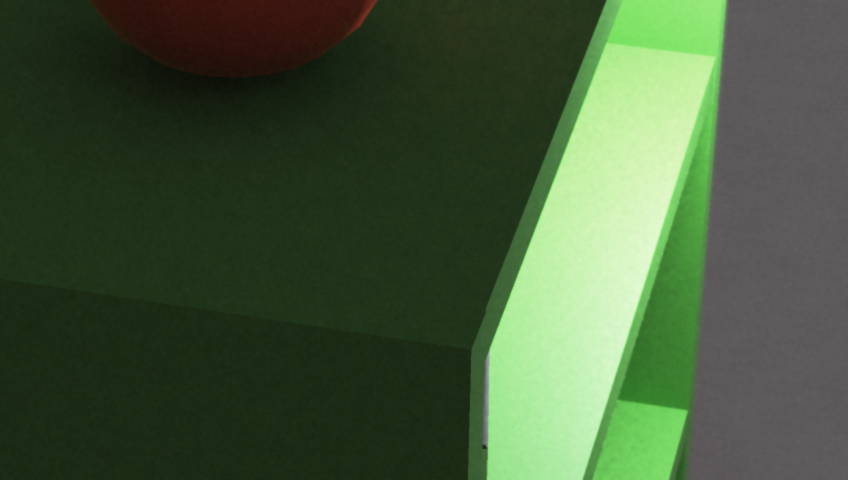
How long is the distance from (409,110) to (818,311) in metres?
2.246

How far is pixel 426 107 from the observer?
67.5 centimetres

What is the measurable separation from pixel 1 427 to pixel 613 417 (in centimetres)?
48.2

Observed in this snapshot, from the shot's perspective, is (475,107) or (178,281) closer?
(178,281)

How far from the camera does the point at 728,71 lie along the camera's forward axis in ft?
10.758

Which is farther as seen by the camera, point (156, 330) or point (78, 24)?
point (78, 24)

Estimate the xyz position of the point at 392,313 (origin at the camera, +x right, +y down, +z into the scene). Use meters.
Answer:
(-0.007, 0.015, 0.604)

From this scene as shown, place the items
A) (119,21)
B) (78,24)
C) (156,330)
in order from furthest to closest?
(78,24) → (119,21) → (156,330)

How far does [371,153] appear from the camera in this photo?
25.90 inches

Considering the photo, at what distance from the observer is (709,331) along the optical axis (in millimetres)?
2851

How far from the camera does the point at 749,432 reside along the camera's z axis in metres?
2.714

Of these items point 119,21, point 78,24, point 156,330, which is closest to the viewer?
point 156,330

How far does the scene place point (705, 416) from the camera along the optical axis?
2734 mm

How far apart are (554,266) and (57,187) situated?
0.922ft

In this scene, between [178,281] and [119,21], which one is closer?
[178,281]

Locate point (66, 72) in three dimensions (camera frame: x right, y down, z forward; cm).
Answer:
(-8.5, -4.0, 68.7)

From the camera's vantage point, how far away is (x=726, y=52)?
3315 millimetres

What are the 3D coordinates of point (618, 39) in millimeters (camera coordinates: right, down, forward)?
(68, -70, 1012)

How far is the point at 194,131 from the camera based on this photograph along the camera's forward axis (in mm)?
665

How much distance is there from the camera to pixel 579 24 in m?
0.709

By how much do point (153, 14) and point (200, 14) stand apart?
1.2 cm

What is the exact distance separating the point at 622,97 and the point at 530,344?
150 mm

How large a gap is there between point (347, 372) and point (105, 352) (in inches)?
2.12
